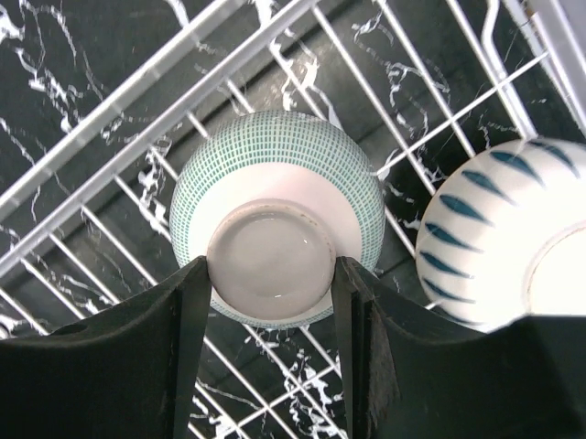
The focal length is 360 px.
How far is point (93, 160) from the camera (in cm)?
23.2
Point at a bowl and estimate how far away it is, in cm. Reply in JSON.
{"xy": [277, 197], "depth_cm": 14.1}
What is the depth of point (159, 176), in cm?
23.4
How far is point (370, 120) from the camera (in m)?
0.221
